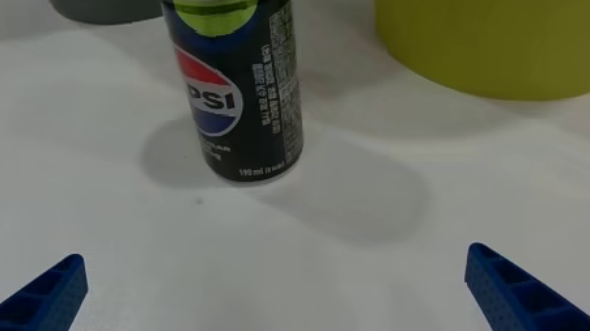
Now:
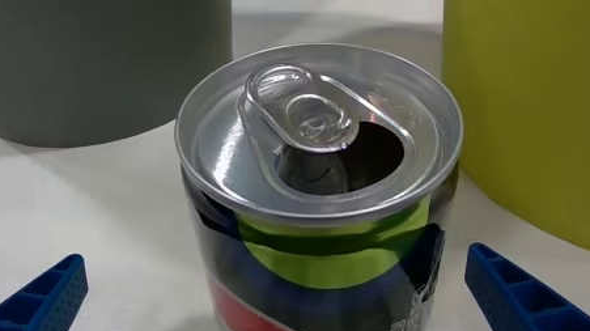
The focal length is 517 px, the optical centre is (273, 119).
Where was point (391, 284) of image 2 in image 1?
[247, 35]
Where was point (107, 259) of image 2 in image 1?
[135, 86]
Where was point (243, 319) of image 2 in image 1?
[186, 63]
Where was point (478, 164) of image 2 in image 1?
[384, 31]
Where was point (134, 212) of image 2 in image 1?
[153, 61]
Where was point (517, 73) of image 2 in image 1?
out of view
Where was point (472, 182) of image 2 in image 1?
[383, 46]
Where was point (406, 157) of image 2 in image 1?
out of view
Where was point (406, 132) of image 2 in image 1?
out of view
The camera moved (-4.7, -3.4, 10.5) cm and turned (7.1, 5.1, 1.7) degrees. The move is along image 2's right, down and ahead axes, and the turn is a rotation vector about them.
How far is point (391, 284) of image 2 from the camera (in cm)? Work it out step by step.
In image 1: (247, 35)
Lens distortion: small
Corrected for the turn = (247, 35) rotated by (-7.1, -5.1, -1.7) degrees = (200, 101)
Parallax in x = 200 − 391 = -191 px
Pixels from centre = 200 − 273 = -73 px
Depth = (focal length × move right − pixels from centre × move ahead) / parallax = (517 × (-4.7) − (-73) × 10.5) / (-191) = (-2429.9 − (-766.5)) / (-191) = -1663.4 / (-191) = 8.7 cm
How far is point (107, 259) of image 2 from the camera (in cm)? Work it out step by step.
In image 1: (135, 86)
Lens distortion: small
Corrected for the turn = (135, 86) rotated by (-7.1, -5.1, -1.7) degrees = (84, 155)
Parallax in y = 155 − 259 = -104 px
Pixels from centre = 155 − 119 = 36 px
Depth = (focal length × move down − pixels from centre × move ahead) / parallax = (517 × (-3.4) − 36 × 10.5) / (-104) = (-1757.8 − 378) / (-104) = -2135.8 / (-104) = 20.5 cm
